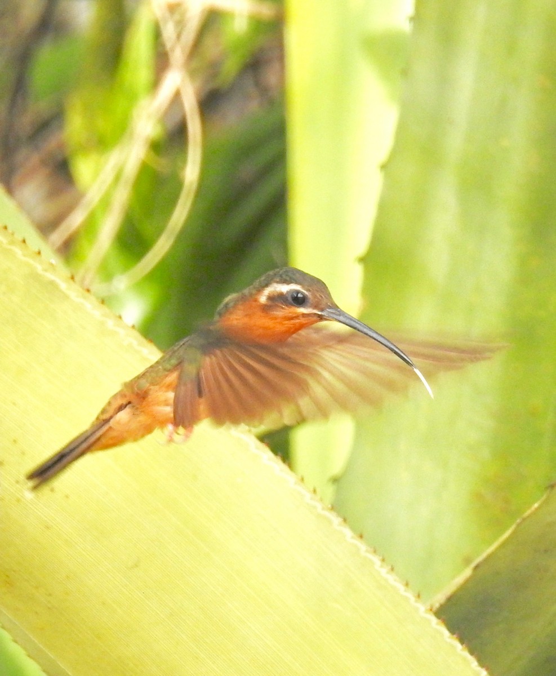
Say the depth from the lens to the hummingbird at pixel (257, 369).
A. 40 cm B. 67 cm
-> A. 40 cm
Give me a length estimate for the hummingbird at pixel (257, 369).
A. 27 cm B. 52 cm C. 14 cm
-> C. 14 cm
